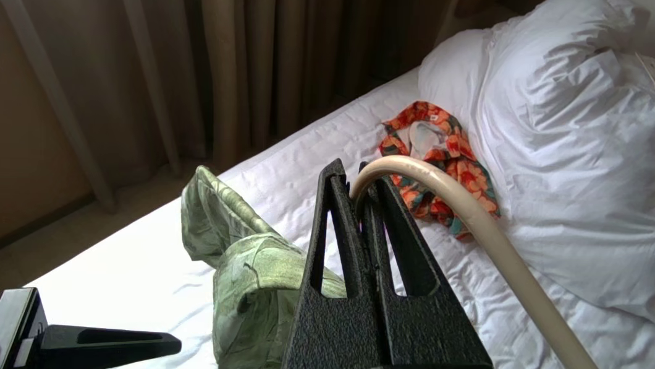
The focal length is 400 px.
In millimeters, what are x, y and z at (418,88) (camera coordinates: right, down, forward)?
(301, -318, 1323)

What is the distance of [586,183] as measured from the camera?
0.843 m

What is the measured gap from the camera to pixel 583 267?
86.2 cm

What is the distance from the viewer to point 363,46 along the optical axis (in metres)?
2.011

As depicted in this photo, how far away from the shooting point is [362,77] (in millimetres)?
2172

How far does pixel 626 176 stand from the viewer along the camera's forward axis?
814 mm

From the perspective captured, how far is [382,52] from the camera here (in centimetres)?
219.3

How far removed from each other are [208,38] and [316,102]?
0.694 m

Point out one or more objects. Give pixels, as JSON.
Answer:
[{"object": "orange floral garment", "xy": [441, 158]}]

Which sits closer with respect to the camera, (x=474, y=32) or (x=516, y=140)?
(x=516, y=140)

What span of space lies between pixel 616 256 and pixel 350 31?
1.539m

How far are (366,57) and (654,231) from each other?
1586 millimetres

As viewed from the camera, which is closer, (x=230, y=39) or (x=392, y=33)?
(x=230, y=39)

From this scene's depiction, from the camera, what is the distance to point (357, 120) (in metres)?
1.232

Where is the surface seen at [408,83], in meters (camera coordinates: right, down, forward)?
(0.279, -0.345, 1.377)

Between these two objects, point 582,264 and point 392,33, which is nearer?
point 582,264

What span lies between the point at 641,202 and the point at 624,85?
0.259 metres

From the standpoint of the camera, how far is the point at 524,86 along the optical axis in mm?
932
